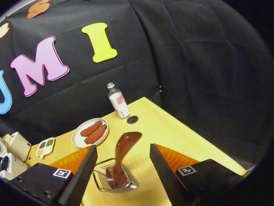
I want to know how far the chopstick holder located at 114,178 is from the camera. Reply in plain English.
6.4 in, roughly.

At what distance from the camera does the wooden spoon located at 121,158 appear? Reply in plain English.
It's roughly 6.2 in from the lens.

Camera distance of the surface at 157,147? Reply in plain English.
Close to 5.1 in.

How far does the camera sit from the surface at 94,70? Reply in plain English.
Around 23.4 in.

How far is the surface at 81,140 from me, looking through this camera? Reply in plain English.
Its depth is about 17.3 in.

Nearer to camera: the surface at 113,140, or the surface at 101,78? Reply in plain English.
the surface at 113,140

